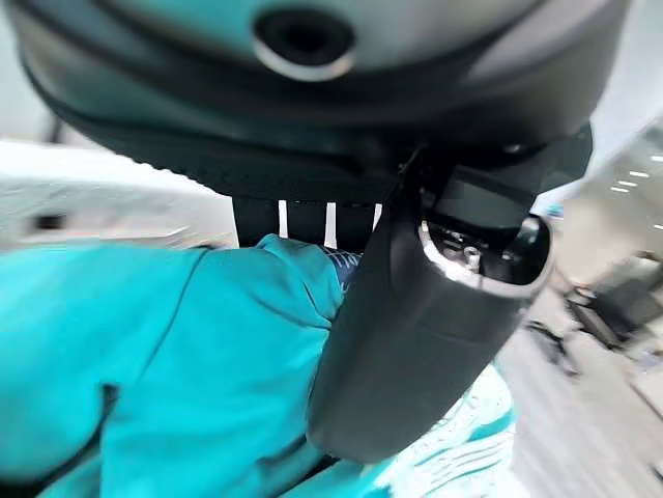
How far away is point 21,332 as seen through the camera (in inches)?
3.63

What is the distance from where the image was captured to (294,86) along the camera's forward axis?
0.049 meters

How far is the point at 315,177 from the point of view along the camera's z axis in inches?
3.04

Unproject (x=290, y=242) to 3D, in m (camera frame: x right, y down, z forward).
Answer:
(-0.021, -0.007, 0.119)

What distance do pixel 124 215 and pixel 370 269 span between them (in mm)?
241

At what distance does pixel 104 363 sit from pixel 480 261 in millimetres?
115

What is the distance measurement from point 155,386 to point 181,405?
0.036 feet

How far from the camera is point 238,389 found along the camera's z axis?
0.099 meters

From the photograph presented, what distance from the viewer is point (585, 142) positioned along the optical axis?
0.209ft

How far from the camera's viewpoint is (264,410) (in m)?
0.097

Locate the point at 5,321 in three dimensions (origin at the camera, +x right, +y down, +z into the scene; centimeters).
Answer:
(-10.0, 1.8, 9.1)

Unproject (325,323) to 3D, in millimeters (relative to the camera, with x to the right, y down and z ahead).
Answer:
(-7, 20, 100)

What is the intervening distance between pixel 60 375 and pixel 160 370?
2.8cm

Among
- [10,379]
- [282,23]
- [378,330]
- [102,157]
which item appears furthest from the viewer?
[102,157]

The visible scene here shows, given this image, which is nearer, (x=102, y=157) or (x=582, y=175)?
(x=582, y=175)

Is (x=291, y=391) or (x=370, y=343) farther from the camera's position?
(x=291, y=391)

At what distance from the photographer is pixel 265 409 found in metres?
0.097

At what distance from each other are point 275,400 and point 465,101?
0.304ft

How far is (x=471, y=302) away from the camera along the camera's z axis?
0.170ft

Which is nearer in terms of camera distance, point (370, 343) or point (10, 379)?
point (370, 343)

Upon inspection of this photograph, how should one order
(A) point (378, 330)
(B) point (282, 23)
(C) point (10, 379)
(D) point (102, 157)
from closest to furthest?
(B) point (282, 23) < (A) point (378, 330) < (C) point (10, 379) < (D) point (102, 157)

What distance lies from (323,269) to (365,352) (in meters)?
0.049

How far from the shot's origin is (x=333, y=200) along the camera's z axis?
90 mm
